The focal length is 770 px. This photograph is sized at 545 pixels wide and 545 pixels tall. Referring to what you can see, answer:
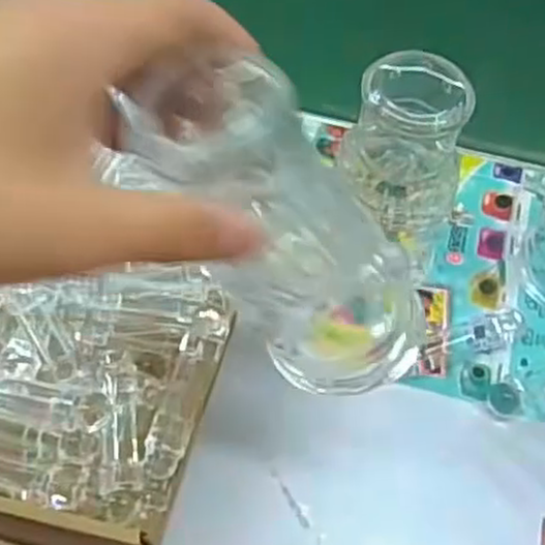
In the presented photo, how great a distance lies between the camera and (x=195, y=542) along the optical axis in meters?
0.444

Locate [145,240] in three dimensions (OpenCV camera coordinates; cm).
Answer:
(-3.7, -1.0, 22.9)

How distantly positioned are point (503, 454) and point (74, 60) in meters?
0.358

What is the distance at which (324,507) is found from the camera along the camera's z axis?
1.485 ft

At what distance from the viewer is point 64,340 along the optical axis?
0.452m

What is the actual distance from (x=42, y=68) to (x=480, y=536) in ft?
1.191

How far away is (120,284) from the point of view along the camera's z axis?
1.562 feet

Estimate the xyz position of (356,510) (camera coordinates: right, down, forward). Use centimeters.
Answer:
(4.9, 13.6, 45.2)

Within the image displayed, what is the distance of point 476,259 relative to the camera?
0.523 meters

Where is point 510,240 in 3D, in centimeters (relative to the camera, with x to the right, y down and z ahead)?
(16.5, -2.3, 52.7)

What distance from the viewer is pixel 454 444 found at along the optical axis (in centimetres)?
46.6

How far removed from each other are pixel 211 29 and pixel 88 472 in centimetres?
26.9

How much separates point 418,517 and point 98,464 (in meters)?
0.183

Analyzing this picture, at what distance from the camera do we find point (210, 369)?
43.1 centimetres

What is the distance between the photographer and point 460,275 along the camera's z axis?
0.518 m

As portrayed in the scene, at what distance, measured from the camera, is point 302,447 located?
0.462 meters

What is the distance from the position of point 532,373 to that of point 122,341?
0.255 m

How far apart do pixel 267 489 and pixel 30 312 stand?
0.557 ft
